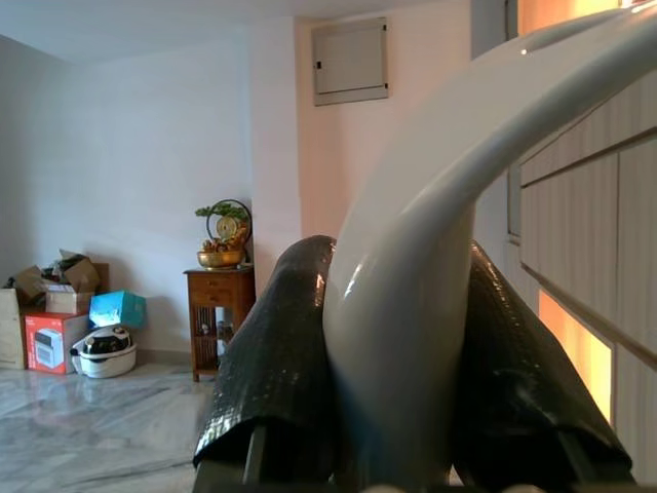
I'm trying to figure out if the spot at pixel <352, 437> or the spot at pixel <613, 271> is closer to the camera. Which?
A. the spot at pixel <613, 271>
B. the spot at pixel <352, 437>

B

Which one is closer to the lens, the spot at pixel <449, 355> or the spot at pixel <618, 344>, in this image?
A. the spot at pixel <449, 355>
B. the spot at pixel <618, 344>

A

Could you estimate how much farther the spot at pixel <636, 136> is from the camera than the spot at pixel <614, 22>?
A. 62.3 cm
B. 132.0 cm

A

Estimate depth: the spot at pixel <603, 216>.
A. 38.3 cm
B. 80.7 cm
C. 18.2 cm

B

